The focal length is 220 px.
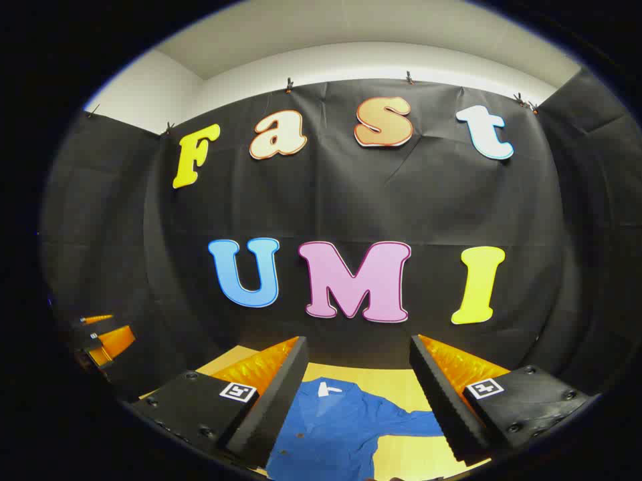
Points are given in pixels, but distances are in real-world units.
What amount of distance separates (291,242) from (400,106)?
2.013 feet

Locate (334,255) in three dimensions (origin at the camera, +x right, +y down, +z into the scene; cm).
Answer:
(4.0, 5.3, 65.6)

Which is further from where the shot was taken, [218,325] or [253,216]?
[218,325]

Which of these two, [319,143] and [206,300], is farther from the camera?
[206,300]

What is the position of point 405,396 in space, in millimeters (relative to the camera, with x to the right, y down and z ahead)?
(261, 598, 493)

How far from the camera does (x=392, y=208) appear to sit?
578mm

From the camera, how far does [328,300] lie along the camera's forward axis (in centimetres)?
69.7

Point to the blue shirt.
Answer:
(334,427)

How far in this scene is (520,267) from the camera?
18.48 inches

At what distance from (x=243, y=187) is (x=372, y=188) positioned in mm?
445

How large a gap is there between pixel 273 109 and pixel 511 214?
0.90m

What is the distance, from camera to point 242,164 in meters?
0.69

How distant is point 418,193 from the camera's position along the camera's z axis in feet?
1.80

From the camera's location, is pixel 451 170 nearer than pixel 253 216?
Yes

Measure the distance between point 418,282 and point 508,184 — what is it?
0.47 metres

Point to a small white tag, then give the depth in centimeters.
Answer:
[325,389], 58.9 centimeters

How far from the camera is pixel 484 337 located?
0.54m

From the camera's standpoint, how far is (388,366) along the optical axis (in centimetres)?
68.6

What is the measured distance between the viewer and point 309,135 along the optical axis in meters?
0.60
